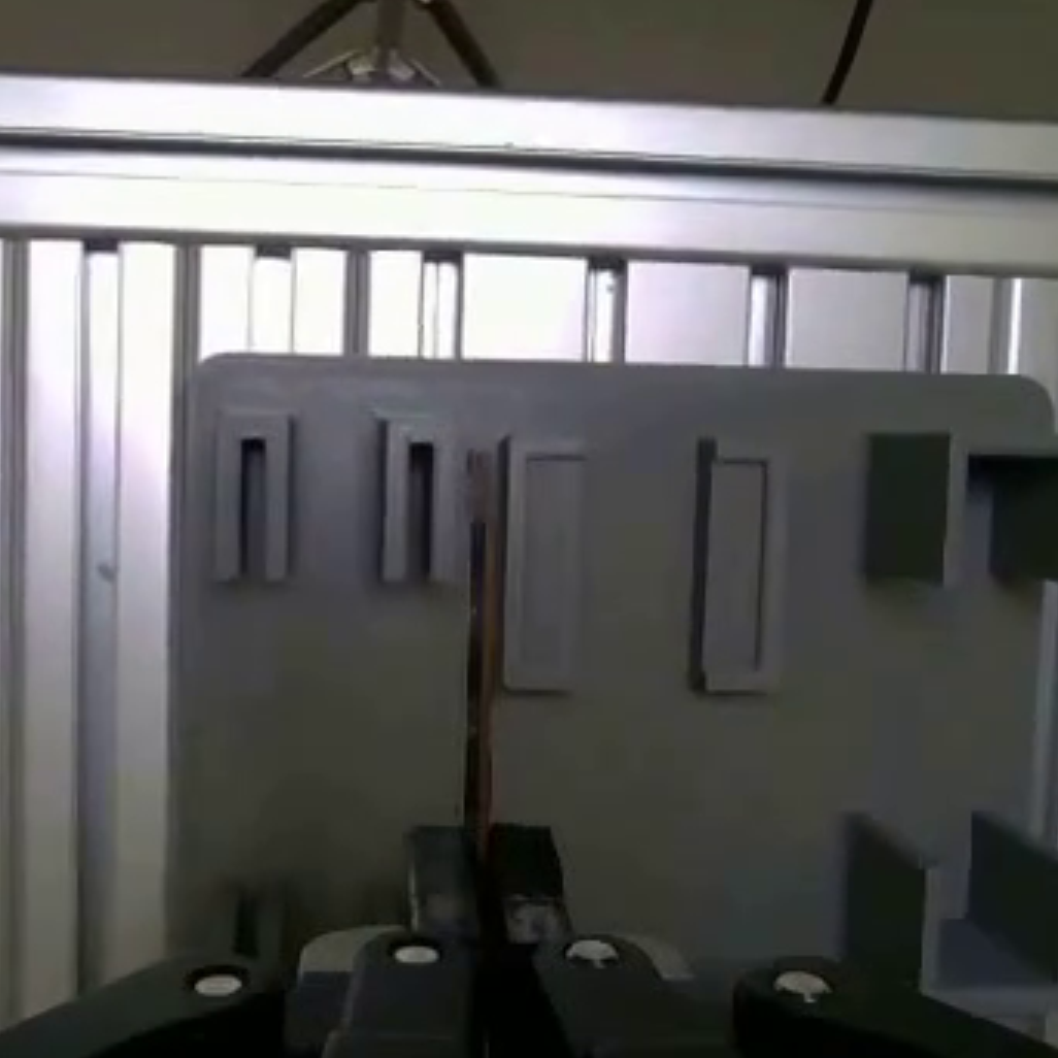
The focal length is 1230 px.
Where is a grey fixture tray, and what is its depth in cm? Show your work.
Pixel: (781, 576)
Opposite edges: (181, 635), (1033, 696)
Size in pixels = sqrt((1033 - 181)**2 + (696 - 635)**2) = 854 px
Physical size ~ 20.6 cm
Distance from the camera = focal length * physical size / size in pixels = 1230 * 20.6 / 854 = 29.7 cm
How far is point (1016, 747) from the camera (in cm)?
29.7
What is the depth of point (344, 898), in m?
0.288
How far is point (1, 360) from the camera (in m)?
0.284
